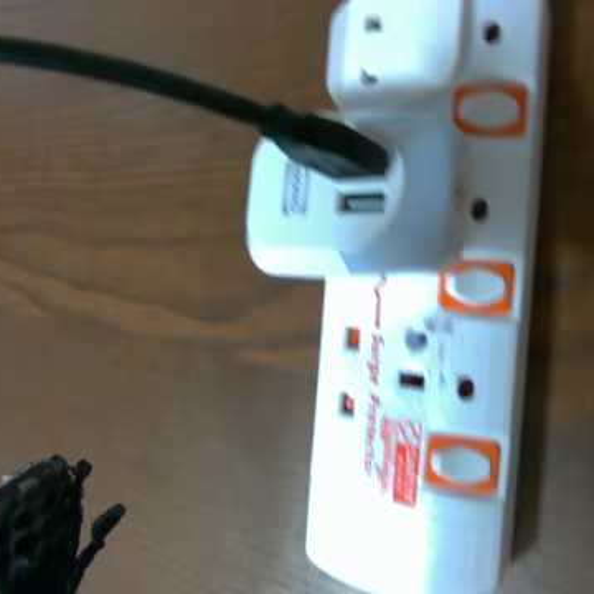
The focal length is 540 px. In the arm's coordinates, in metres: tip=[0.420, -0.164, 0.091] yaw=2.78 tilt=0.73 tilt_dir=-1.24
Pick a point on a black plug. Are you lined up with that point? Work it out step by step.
Black plug: at (319, 141)
Going straight down, the gripper lands at: (455, 434)
Offset right in the image ≈ -0.011 m
Offset up in the image ≈ 0.071 m
Image right, in the arm's axes = (cos(yaw), sin(yaw)) = (cos(2.78), sin(2.78)) = (-0.935, 0.354)
Image up, in the arm's axes = (-sin(yaw), cos(yaw)) = (-0.354, -0.935)
Move = offset right * image right + offset up * image up = -0.011 * (-0.935, 0.354) + 0.071 * (-0.354, -0.935) = (-0.015, -0.070) m
Goal = tip + move = (0.420, -0.164) + (-0.015, -0.070) = (0.405, -0.234) m
Distance to move = sqrt((-0.015)^2 + (-0.070)^2) = 0.072 m
Lined up (within 0.02 m)? 0.072 >= 0.02, so no
